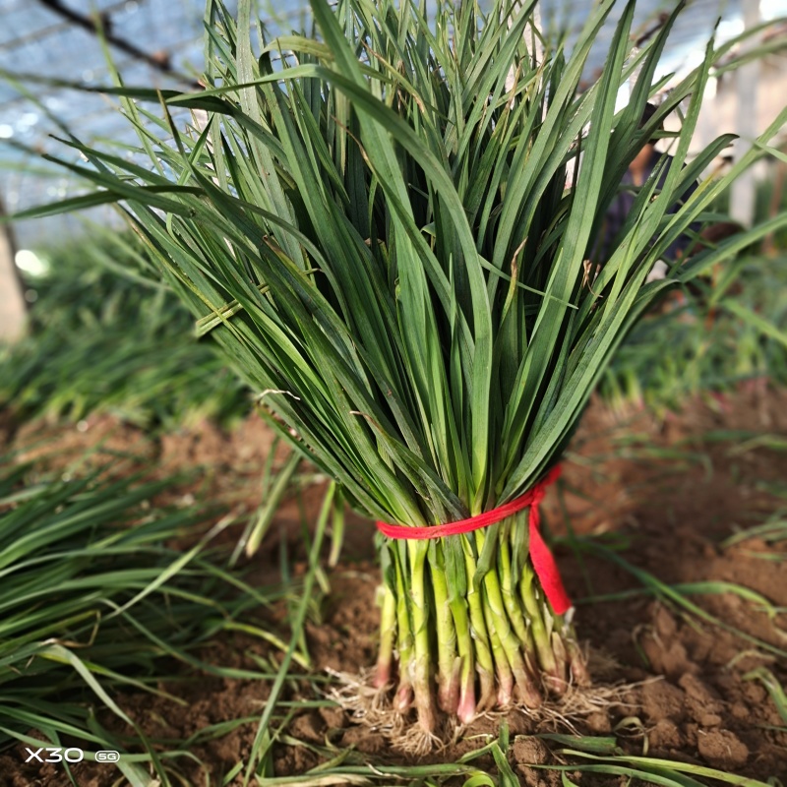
Q: Give me the depth of the dirt clod located at (722, 749). Report lengths in centimeters. A rough figure will do. Return JSON.
A: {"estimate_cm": 37}
Q: I want to know how far the red plastic ribbon located at (495, 516) is from the dirt clod located at (722, 749). Report lengths in centimeters. A rough figure will do. Return JSON.
A: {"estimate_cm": 13}
Q: Distance of the stem bundle located at (471, 625) from the lens in centimeters? A rough figure will do. Return JSON.
A: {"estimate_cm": 38}
Q: Estimate the camera's range to the red plastic ribbon located at (495, 516). Report lengths in centimeters. A rough figure will do. Return JSON.
A: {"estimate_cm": 36}
Q: Order the spot at (553, 637) and the spot at (774, 635) by distance to the camera: which is closest? Return JSON.
A: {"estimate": "spot at (553, 637)"}
